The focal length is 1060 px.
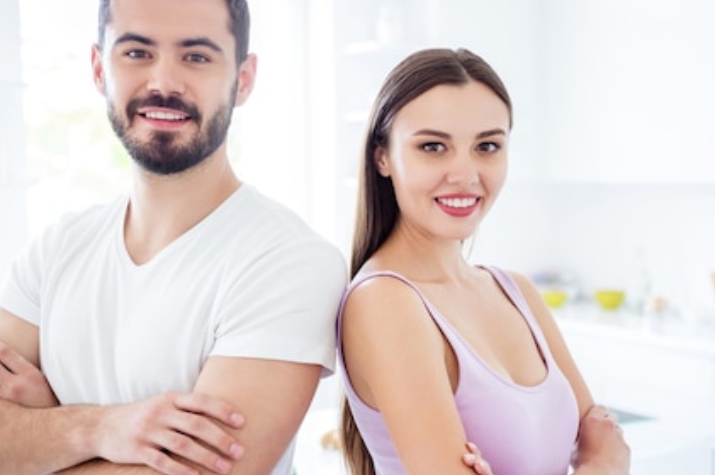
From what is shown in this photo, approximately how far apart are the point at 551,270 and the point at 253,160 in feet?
5.49

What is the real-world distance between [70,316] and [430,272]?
0.53 meters

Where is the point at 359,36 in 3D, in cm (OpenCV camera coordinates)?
(1, -98, 525)

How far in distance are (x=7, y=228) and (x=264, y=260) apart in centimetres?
312

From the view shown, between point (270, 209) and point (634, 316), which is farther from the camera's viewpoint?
point (634, 316)

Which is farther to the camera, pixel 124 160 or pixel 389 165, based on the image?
pixel 124 160

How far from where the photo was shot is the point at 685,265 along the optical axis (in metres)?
5.01

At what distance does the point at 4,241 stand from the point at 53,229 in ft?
9.22

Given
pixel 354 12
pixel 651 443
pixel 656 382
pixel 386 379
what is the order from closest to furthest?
1. pixel 386 379
2. pixel 651 443
3. pixel 656 382
4. pixel 354 12

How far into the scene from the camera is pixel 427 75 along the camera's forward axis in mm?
1522

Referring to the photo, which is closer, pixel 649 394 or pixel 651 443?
pixel 651 443

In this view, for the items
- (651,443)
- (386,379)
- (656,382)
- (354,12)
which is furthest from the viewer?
(354,12)

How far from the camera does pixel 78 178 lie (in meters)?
4.83

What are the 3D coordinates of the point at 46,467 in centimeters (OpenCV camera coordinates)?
(-43, 32, 146)

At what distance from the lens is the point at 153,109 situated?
1.46 metres

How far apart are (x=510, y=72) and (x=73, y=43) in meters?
2.06

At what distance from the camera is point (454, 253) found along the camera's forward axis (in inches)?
63.9

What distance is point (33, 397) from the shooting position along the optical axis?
1530 millimetres

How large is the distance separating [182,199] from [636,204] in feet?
13.3

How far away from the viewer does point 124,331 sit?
1.46m

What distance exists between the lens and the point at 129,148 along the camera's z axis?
4.87ft

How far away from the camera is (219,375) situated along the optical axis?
1.38 meters

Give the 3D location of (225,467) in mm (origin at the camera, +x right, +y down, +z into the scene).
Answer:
(-170, 295, 1349)
